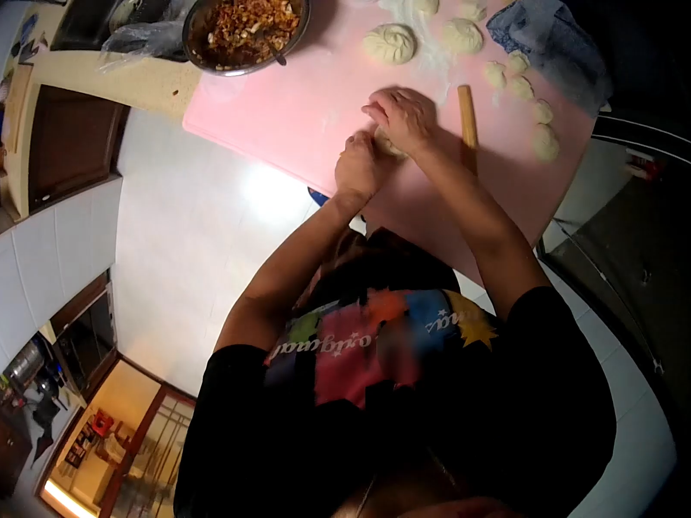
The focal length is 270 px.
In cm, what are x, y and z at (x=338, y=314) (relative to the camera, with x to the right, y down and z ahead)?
(-0.7, 5.5, 26.1)

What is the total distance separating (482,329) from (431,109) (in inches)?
15.43

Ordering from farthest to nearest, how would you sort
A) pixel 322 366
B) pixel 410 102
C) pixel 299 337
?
pixel 410 102 → pixel 299 337 → pixel 322 366

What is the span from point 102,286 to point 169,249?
0.991 metres

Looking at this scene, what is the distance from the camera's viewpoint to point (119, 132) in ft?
3.285

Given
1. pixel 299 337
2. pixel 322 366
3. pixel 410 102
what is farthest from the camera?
pixel 410 102

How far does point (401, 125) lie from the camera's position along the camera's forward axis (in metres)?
0.373

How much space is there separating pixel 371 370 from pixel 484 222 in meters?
0.247

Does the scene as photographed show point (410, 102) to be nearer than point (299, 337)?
No

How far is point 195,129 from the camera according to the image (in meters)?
0.415

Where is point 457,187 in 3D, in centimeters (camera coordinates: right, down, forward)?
(16.4, -10.2, 35.2)

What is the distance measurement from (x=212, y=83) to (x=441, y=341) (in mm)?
549

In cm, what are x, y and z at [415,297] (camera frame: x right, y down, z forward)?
(7.2, 3.9, 26.6)

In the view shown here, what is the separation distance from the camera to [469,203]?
337 mm

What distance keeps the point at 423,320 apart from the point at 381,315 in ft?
0.136

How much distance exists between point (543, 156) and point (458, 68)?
0.294 metres

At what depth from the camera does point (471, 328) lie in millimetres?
208

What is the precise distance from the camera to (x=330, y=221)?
351 millimetres

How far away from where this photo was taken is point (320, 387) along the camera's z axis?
19.4 cm

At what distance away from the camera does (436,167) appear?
0.374 meters

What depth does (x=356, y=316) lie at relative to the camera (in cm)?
25.6
